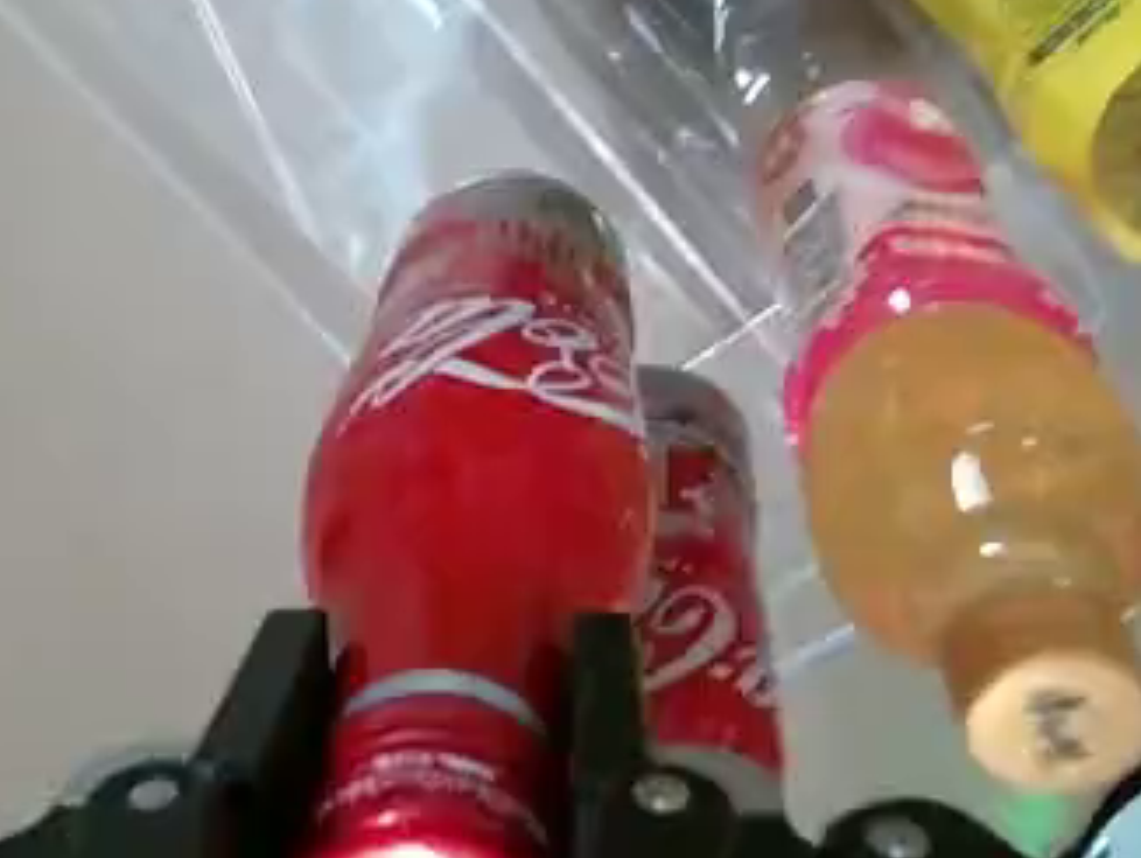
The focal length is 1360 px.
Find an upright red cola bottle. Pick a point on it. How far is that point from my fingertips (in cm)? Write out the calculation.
Where the fingertips would meet: at (452, 681), depth ≈ 15.6 cm
Upright red cola bottle: at (488, 464), depth ≈ 17.2 cm
Forward = object depth - fingertip depth = 17.2 - 15.6 = 1.6 cm
Right of the fingertips ≈ 0.4 cm
Down from the fingertips ≈ -2.2 cm
Distance = √(forward² + right² + down²) = √(1.6² + 0.4² + (-2.2)²) = 2.7 cm
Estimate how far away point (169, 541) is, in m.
0.584
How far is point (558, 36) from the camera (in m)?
0.469
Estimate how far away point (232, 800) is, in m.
0.114
